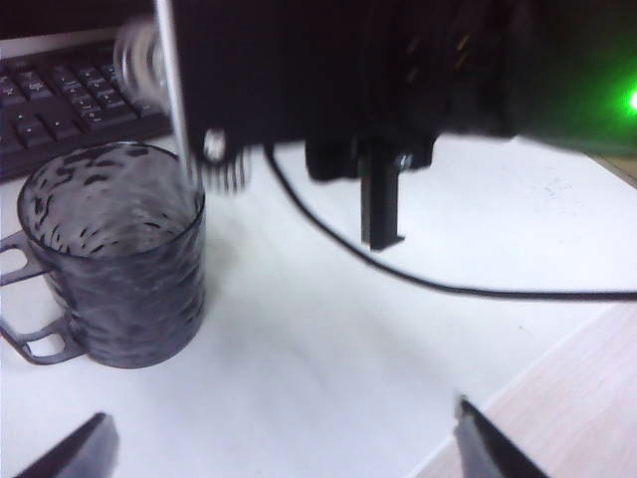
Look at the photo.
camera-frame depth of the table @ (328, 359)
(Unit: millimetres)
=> 274 millimetres.
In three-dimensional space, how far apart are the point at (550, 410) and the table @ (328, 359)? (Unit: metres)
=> 0.143 metres.
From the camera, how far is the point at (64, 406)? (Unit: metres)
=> 0.230 metres.
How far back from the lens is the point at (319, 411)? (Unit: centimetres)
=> 25.3 centimetres.
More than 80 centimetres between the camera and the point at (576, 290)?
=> No.
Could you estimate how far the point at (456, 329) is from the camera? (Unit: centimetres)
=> 30.7 centimetres.
